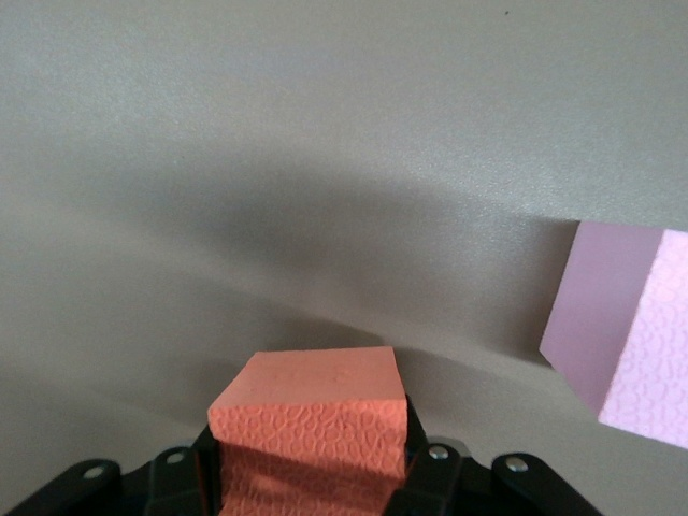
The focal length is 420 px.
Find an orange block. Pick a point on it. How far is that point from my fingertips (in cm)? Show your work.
Where the fingertips would meet: pixel (318, 411), depth ~ 16.4 cm
Orange block: pixel (309, 424), depth ~ 11.8 cm
Forward = object depth - fingertip depth = 11.8 - 16.4 = -4.6 cm
Right of the fingertips ~ 0.0 cm
Down from the fingertips ~ -1.3 cm
Straight-line distance = sqrt(forward**2 + right**2 + down**2) = sqrt((-4.6)**2 + 0.0**2 + (-1.3)**2) = 4.8 cm
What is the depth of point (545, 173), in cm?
17.1
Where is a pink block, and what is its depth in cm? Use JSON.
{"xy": [615, 339], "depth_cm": 12.5}
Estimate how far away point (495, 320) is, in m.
0.18
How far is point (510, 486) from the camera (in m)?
0.10
